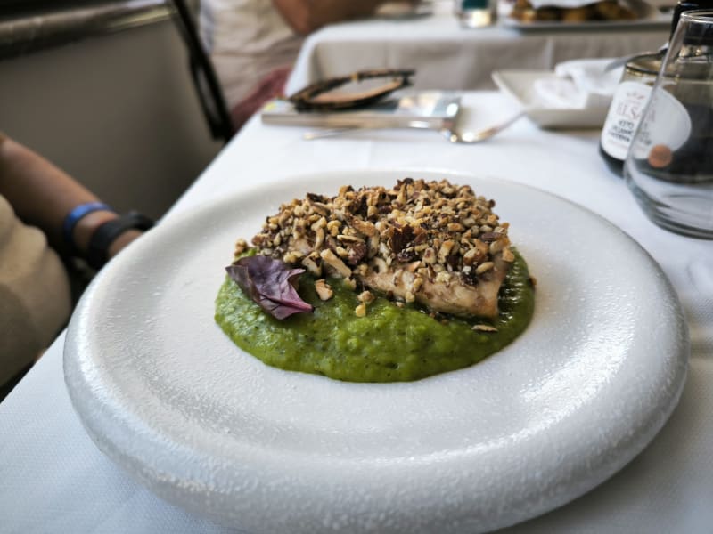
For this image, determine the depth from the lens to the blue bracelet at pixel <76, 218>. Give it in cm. 62.0
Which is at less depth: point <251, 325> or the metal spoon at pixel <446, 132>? point <251, 325>
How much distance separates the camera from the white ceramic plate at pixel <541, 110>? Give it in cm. 62.1
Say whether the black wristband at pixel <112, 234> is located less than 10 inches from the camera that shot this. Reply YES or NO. NO.
